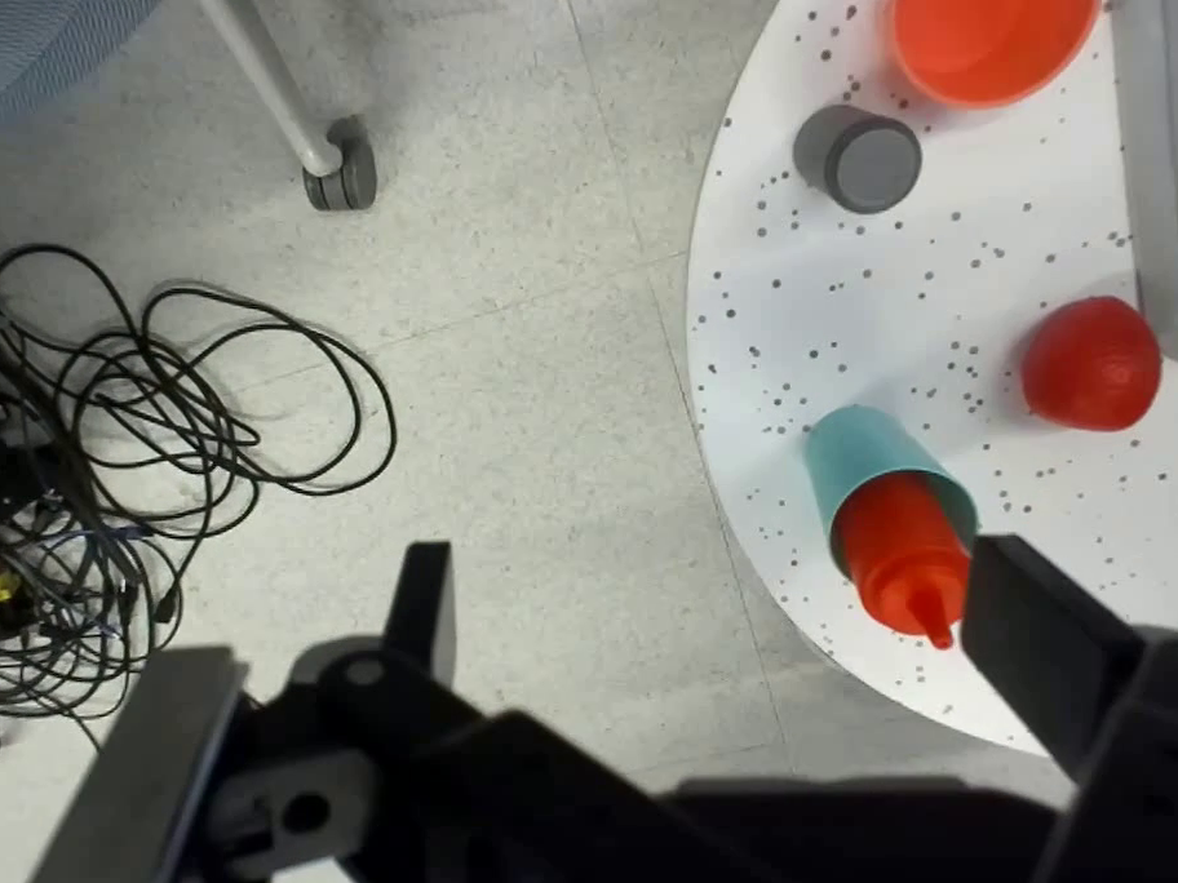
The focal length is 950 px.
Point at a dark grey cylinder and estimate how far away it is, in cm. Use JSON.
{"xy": [855, 146], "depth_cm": 27.3}
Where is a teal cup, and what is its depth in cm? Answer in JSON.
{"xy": [860, 447], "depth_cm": 33.0}
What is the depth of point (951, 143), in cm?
32.1
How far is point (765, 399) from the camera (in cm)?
36.3
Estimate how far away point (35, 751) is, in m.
1.199
